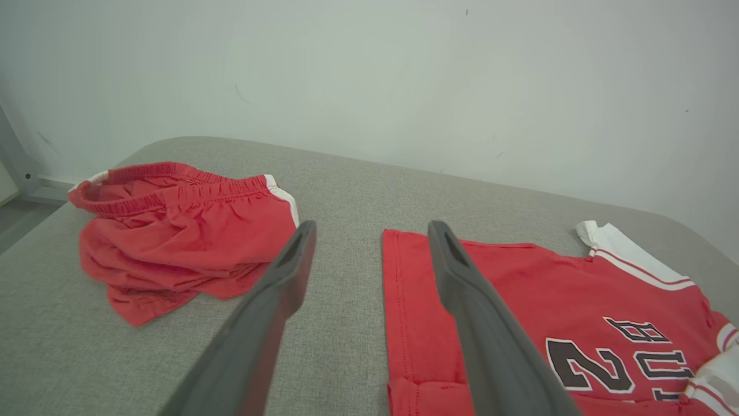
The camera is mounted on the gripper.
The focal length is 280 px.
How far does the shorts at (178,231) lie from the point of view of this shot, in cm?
21.5cm.

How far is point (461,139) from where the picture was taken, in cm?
60.1cm.

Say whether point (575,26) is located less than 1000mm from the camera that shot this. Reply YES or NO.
YES.

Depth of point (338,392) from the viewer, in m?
0.183m.

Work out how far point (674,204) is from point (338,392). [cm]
99.2cm.

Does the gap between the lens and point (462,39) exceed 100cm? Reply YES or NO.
NO.

